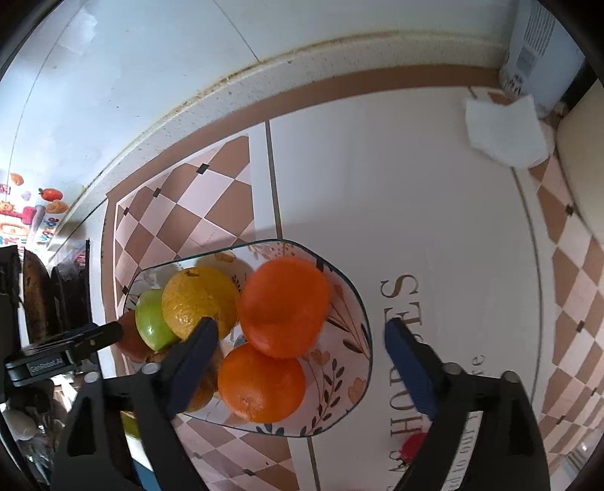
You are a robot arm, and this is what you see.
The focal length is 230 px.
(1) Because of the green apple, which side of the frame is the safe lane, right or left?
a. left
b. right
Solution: b
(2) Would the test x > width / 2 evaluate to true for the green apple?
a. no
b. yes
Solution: a
